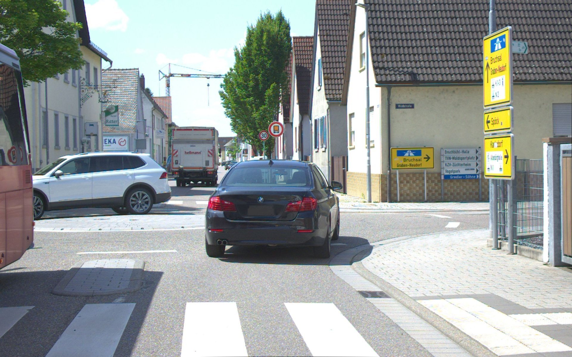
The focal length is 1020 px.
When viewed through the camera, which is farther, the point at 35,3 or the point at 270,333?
the point at 35,3

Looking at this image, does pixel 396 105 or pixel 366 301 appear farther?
pixel 396 105

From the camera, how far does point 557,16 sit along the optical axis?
113 feet

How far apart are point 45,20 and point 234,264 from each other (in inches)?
667

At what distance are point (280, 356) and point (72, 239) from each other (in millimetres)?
11957

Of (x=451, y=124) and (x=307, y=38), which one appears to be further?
(x=307, y=38)

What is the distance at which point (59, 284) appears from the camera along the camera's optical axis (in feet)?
40.3

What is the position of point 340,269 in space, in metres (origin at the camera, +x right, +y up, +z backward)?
(0.78, -1.31, -14.11)

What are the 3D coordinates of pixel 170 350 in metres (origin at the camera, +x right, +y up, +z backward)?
(-0.89, -1.37, -8.02)

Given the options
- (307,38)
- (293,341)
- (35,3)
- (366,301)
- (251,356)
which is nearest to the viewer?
(251,356)

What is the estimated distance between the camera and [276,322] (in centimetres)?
945

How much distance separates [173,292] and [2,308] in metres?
1.89

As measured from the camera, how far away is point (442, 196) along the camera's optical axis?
32.6 metres

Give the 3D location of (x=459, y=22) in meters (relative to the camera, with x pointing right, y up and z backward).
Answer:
(5.89, 5.08, -34.26)

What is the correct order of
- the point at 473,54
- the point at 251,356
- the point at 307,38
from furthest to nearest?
the point at 307,38, the point at 473,54, the point at 251,356

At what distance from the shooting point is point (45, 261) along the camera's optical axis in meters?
15.4

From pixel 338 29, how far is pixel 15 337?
4120cm

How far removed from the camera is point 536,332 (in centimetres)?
882

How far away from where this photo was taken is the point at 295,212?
46.7ft

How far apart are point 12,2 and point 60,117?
19084 mm

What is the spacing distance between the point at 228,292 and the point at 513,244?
5770 millimetres

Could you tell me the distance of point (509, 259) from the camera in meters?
14.6

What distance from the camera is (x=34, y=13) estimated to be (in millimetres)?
30317
